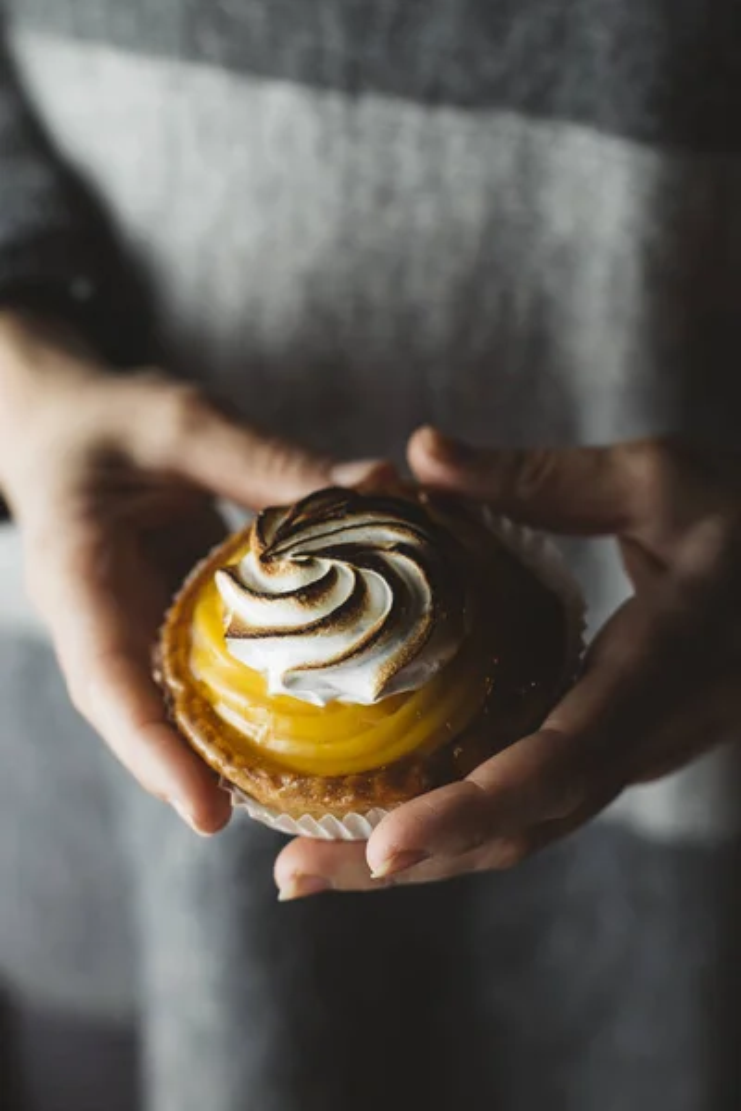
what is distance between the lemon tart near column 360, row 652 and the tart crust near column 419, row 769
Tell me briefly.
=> About 1 inch, straight-line.
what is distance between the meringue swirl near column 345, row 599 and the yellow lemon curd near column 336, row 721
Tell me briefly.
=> About 1 inch, straight-line.
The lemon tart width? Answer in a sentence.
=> That'd be about 3 inches.
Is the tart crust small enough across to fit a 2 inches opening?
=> no
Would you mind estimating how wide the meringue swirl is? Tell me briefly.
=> 2 inches
